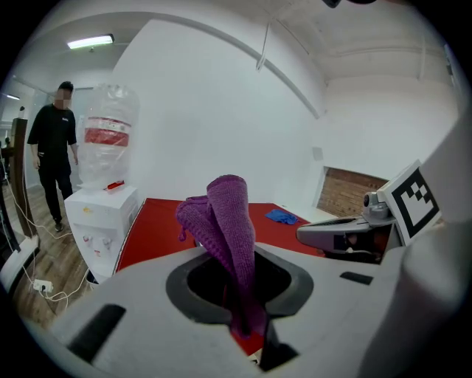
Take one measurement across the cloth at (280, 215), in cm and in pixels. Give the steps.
True size ≈ 24.6 cm
Opposite edges: (269, 212), (297, 222)
Apparent size = √((297 − 269)² + (222 − 212)²) = 30 px
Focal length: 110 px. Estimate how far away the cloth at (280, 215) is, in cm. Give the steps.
Distance from the camera = focal length × true size ÷ apparent size = 110 × 24.6 ÷ 30 = 90.2 cm
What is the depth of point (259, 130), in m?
0.91
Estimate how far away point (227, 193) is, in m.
0.08
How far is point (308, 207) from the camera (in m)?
1.54
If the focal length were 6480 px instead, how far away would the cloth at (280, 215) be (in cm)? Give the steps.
Distance from the camera = focal length × true size ÷ apparent size = 6480 × 24.6 ÷ 30 = 5313.6 cm
